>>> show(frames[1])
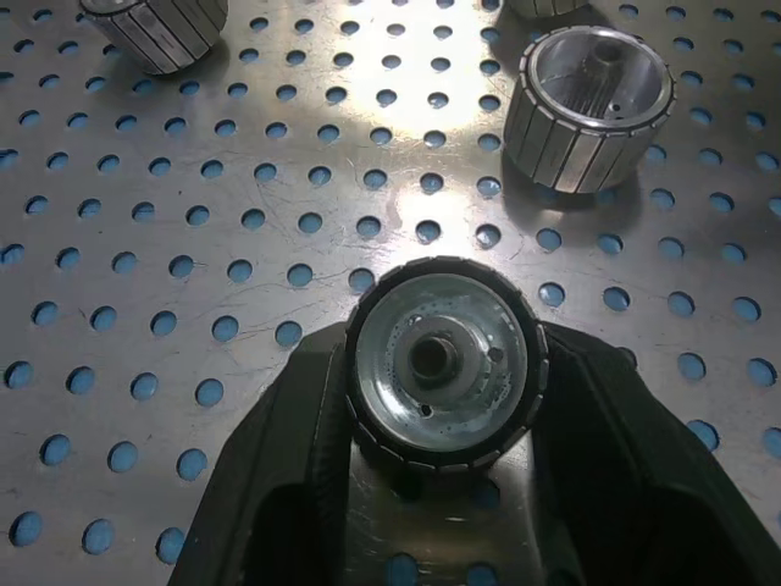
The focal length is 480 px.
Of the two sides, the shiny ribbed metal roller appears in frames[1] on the right.
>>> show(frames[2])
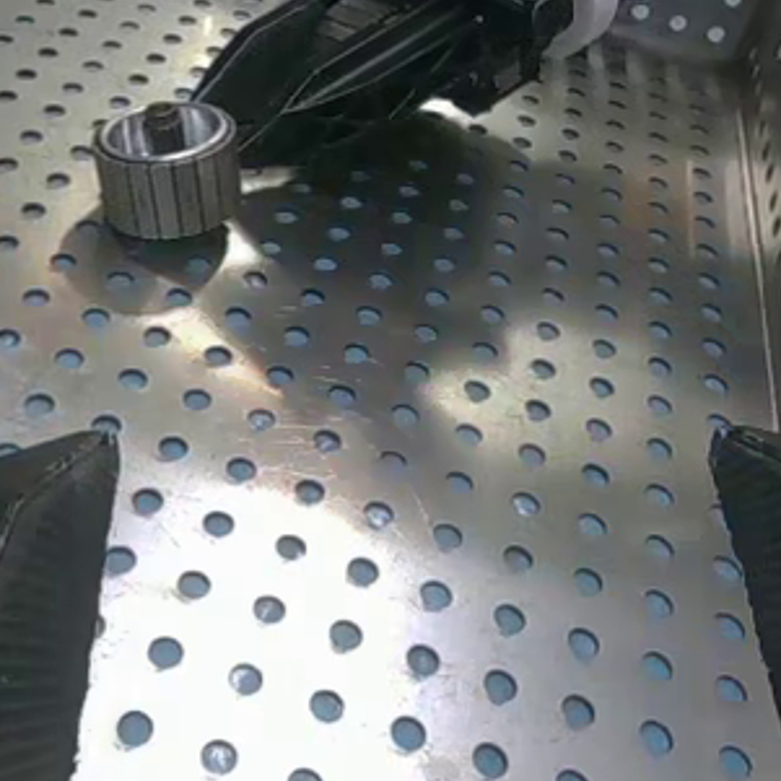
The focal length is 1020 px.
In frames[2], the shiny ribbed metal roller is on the left.
